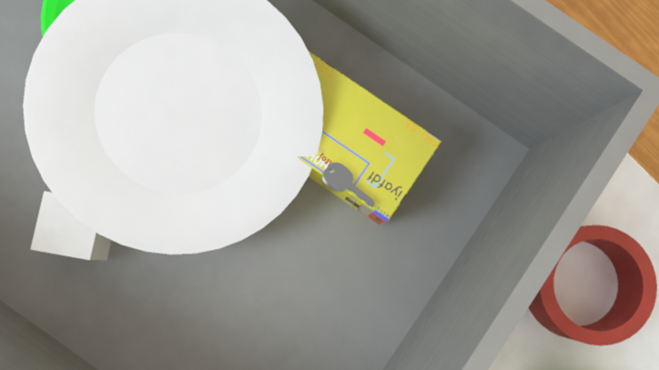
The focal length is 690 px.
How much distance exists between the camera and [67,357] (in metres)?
0.575

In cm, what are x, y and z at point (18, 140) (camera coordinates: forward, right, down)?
(61.6, -27.4, -3.9)

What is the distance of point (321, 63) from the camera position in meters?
0.558

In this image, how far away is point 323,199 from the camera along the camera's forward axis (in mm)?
618

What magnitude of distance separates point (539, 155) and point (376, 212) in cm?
14.5

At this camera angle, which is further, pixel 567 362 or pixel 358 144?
pixel 567 362

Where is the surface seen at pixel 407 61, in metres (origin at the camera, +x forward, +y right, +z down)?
(0.625, 0.070, -0.112)

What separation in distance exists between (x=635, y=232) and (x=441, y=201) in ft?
0.592

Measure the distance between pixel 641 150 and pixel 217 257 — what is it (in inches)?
44.75

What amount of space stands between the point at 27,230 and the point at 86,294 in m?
0.076

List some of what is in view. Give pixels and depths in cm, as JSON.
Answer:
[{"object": "plate", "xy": [173, 110], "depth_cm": 52.8}, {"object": "key", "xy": [343, 181], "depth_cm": 53.9}, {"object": "cube", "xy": [66, 233], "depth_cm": 56.1}]

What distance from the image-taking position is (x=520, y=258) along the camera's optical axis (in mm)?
427

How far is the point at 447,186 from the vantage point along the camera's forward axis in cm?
62.2

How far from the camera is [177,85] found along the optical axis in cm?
52.3

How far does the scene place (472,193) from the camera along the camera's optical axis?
62.3cm

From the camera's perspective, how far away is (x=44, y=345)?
567 mm

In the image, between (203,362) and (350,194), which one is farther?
(203,362)
